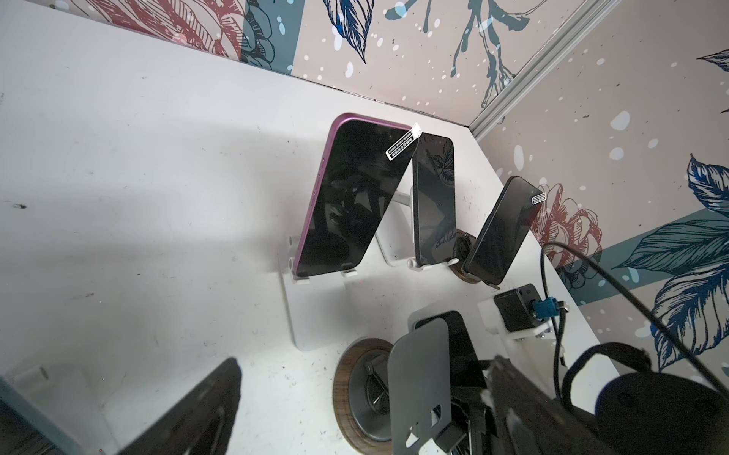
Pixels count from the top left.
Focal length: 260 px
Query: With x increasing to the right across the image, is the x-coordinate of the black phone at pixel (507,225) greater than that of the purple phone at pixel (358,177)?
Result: yes
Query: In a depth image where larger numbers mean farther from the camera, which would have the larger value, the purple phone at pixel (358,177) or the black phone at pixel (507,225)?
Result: the black phone
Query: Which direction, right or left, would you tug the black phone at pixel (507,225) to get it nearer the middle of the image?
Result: left
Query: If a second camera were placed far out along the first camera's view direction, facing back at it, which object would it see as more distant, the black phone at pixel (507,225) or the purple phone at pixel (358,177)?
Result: the purple phone
